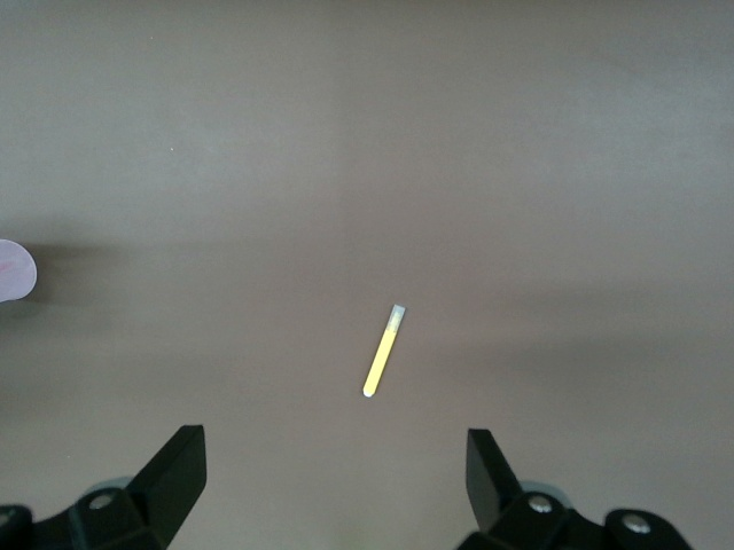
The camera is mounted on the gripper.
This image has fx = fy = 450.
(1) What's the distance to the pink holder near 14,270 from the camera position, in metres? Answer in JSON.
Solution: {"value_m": 0.563}
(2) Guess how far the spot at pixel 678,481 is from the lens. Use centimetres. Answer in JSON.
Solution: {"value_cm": 62.0}
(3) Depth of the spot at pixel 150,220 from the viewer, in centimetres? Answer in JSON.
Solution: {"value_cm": 58.1}
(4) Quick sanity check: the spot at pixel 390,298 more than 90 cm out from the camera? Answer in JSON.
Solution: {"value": false}
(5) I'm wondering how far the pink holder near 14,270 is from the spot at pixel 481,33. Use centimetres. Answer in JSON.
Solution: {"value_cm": 65.7}
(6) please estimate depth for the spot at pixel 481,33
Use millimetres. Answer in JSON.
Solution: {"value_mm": 532}
